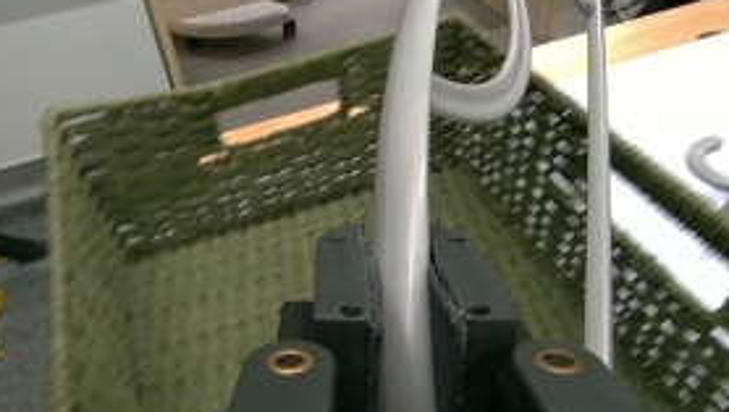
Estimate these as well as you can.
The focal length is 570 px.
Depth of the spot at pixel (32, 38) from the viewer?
119.7 centimetres
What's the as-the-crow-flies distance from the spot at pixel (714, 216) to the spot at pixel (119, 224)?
31.8 centimetres
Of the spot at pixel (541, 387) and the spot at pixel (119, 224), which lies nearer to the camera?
the spot at pixel (541, 387)
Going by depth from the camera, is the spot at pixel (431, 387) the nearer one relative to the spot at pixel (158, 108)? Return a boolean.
true
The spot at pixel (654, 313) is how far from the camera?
27.7 centimetres
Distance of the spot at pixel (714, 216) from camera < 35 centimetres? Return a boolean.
true
